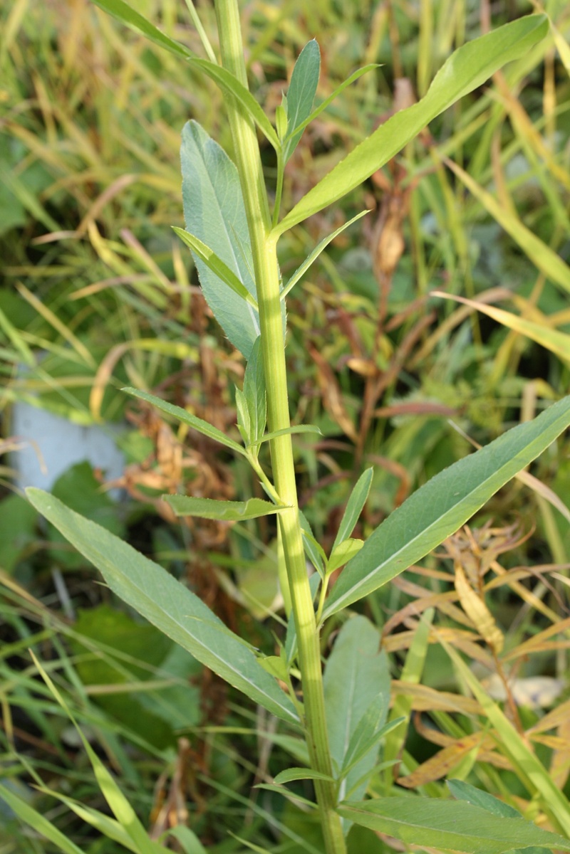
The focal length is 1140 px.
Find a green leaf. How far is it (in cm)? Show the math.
Position in the image: (423, 112)
Edge pixels: (274, 235), (541, 14)
Apparent size = √((541 − 274)² + (235 − 14)²) = 347 px
Physical size ≈ 9.5 cm
Depth = focal length × physical size / apparent size = 1140 × 9.5 / 347 = 31.2 cm
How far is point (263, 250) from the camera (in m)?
0.334
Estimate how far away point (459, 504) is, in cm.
37.5
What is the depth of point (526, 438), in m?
0.376
